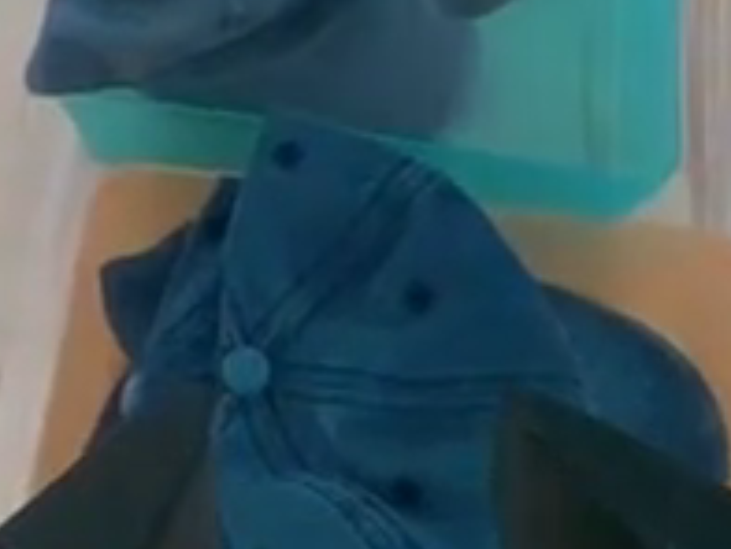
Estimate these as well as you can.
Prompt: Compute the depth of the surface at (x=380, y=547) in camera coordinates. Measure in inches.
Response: 13.9 inches

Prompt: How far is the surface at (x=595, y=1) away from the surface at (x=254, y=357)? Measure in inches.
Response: 11.4 inches

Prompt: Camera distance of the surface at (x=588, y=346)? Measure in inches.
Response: 17.4 inches

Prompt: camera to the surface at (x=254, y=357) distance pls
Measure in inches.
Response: 15.6 inches

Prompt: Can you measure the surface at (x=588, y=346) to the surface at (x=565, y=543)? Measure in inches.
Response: 14.1 inches

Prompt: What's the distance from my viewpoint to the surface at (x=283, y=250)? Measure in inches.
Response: 15.9 inches

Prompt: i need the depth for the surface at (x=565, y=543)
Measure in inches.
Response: 3.5 inches

